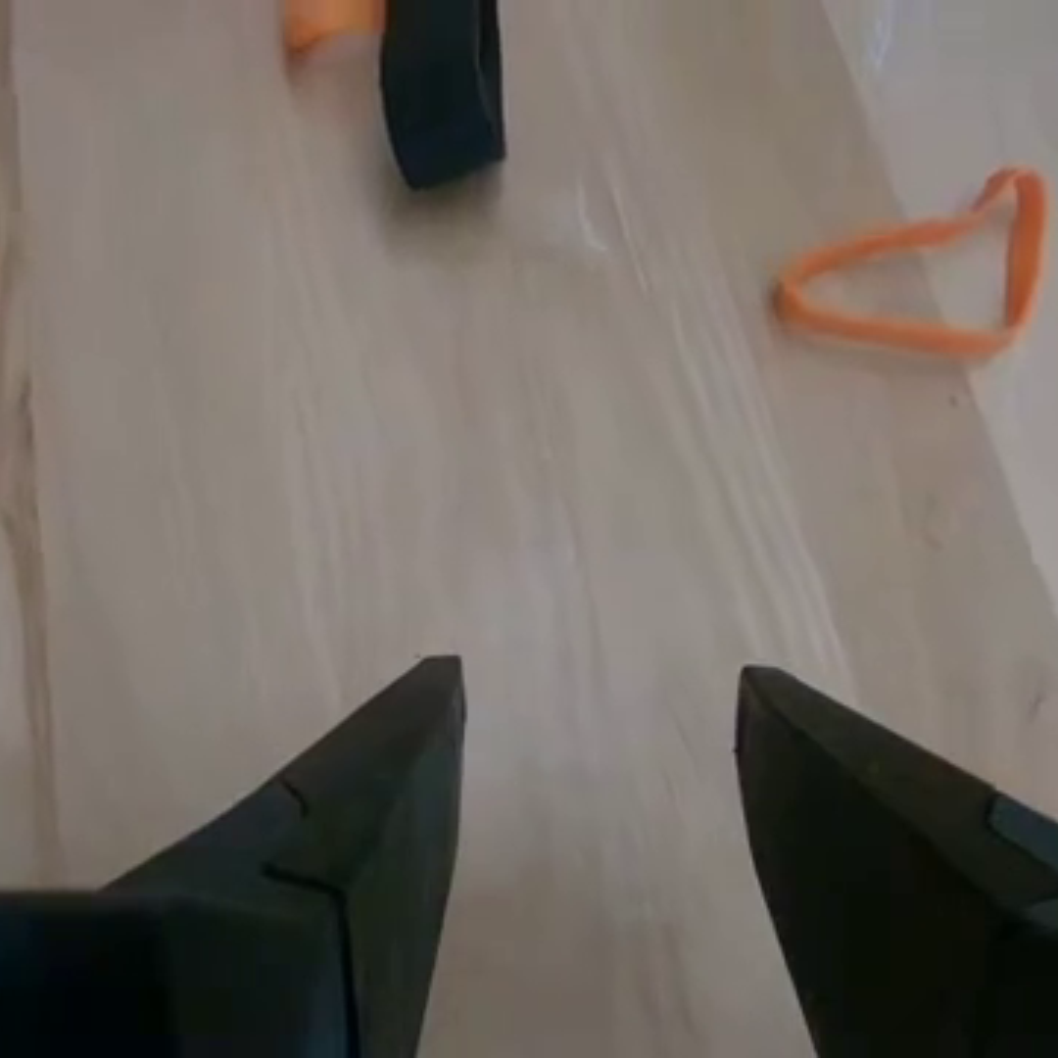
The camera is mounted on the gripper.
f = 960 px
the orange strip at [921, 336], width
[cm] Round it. 3
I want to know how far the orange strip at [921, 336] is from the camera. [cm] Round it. 20
